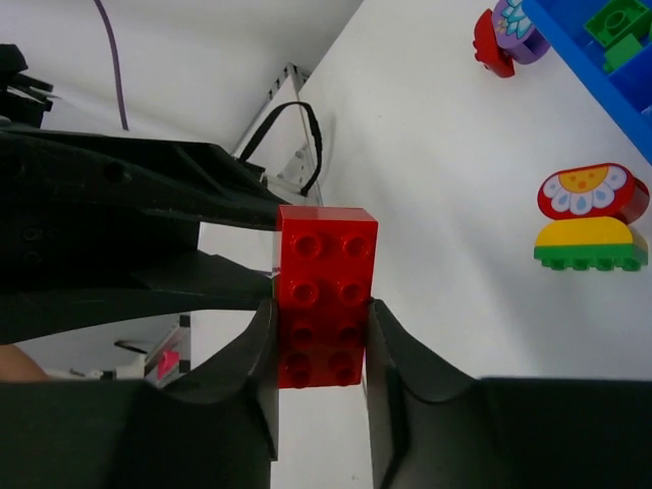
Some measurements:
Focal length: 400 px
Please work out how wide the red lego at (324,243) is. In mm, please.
approximately 32 mm
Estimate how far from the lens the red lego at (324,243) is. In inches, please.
approximately 5.1 in
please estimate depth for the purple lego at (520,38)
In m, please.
approximately 0.349 m
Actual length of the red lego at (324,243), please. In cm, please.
approximately 6.2 cm
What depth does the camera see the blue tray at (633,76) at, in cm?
approximately 25.9 cm
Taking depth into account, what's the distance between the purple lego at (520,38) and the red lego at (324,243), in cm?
approximately 33.2 cm
